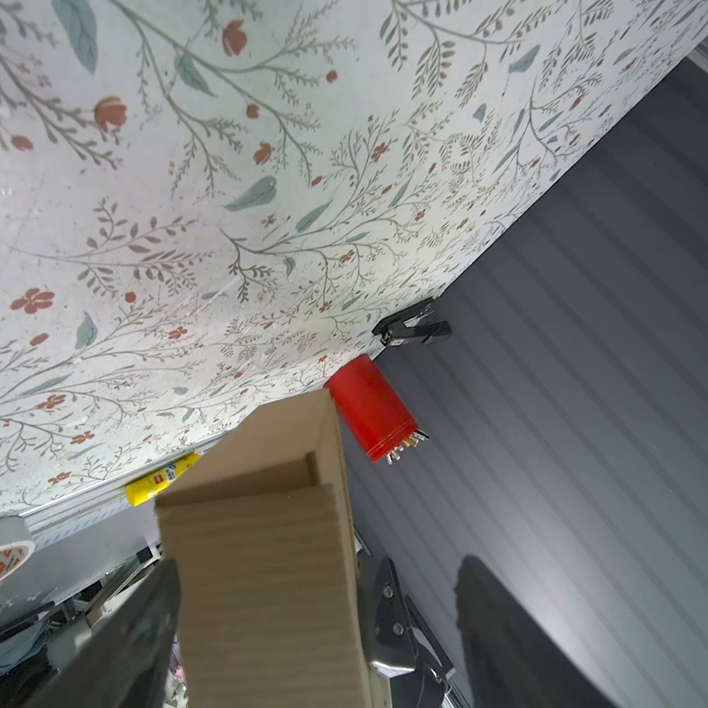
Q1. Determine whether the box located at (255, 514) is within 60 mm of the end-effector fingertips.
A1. yep

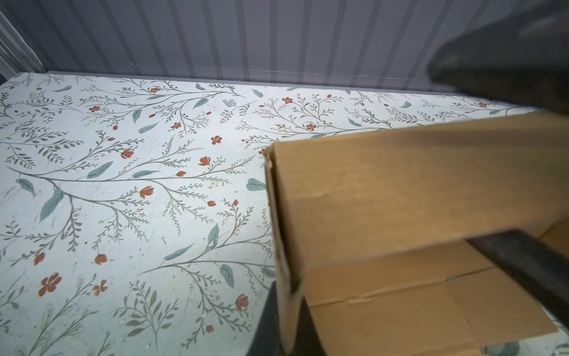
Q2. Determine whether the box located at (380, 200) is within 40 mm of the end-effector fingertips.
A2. nope

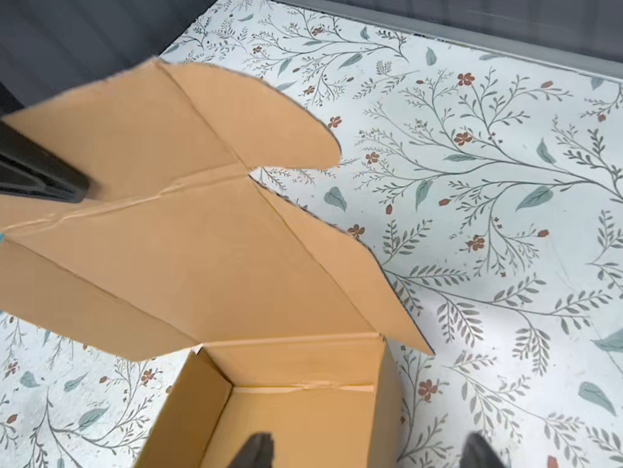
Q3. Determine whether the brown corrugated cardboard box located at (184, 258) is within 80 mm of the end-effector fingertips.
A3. nope

